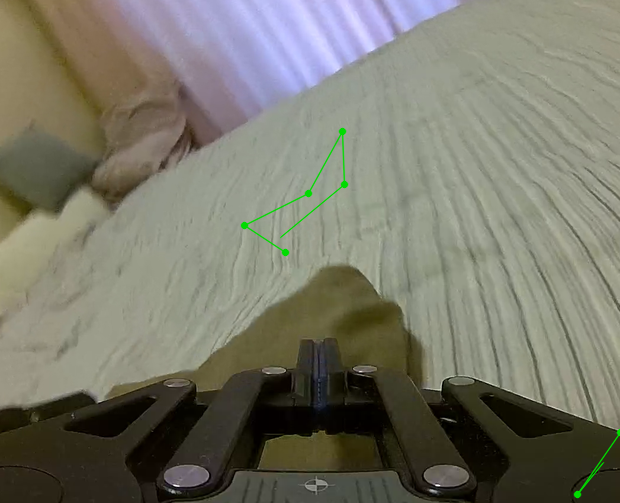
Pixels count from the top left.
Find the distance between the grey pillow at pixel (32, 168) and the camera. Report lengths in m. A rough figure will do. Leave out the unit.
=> 1.3
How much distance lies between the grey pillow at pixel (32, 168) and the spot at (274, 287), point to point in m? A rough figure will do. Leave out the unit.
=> 1.4
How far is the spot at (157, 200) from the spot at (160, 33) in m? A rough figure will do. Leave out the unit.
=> 1.0
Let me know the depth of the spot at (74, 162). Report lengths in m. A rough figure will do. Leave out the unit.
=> 1.5
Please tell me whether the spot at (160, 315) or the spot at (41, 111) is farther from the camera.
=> spot at (41, 111)
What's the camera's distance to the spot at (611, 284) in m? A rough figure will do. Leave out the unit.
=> 0.2
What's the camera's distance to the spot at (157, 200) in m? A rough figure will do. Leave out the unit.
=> 1.2
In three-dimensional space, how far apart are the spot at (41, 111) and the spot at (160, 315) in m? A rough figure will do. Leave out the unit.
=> 1.6
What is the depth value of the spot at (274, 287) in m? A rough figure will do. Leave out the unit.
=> 0.5
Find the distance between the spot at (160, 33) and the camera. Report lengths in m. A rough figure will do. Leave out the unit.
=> 1.7
